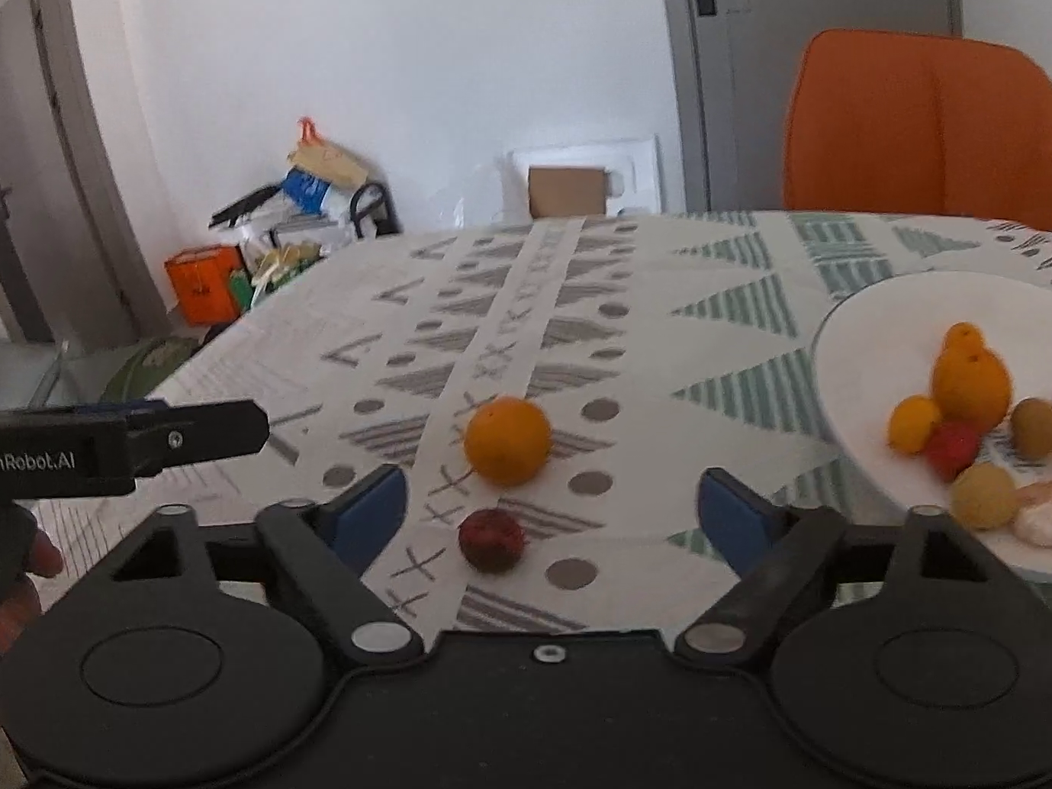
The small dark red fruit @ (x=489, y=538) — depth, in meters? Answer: Somewhere near 0.200 m.
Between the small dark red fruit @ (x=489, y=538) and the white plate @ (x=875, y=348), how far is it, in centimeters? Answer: The distance is about 19.4 cm.
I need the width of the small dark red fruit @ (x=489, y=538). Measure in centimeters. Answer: I'd say 2.5 cm.
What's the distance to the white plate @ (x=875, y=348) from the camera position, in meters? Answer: It's roughly 0.240 m from the lens.
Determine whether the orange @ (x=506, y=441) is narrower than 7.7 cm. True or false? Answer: True
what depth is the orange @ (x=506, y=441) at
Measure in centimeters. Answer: I'd estimate 23.3 cm.
